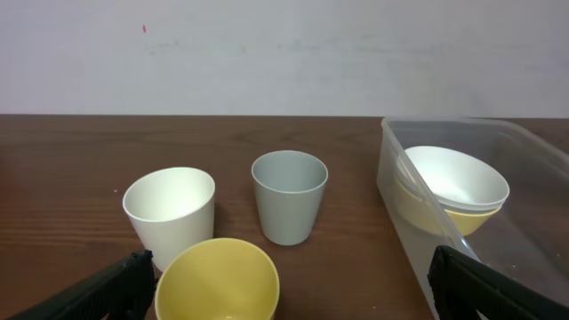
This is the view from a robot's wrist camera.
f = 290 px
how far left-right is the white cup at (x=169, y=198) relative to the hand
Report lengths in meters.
Left 0.119m
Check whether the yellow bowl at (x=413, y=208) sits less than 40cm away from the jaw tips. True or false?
True
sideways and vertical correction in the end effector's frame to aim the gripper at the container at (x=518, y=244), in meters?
Right 0.267m and down 0.158m
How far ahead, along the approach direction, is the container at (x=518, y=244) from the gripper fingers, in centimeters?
18.2cm
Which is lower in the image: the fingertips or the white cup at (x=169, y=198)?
The fingertips
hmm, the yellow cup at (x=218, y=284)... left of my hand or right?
Left
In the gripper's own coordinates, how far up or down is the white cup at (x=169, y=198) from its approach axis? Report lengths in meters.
Down 0.091m
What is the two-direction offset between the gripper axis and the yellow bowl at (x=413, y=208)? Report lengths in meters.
Right 0.121m and down 0.088m
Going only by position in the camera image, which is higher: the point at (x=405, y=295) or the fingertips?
The fingertips
